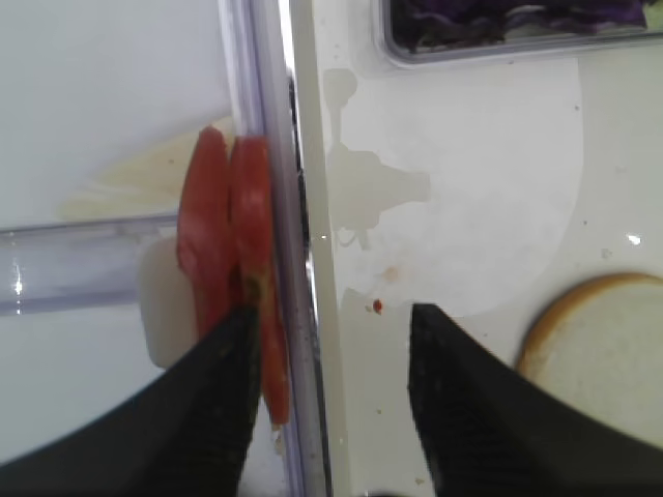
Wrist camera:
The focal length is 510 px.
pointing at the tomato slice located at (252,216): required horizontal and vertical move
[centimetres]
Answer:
Left 2.3 cm / up 2.1 cm
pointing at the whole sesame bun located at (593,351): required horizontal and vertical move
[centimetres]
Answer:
Right 10.4 cm / down 5.2 cm
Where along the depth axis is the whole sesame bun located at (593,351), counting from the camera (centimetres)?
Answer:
About 20.5 cm
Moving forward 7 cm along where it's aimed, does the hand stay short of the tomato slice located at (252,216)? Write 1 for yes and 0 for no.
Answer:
0
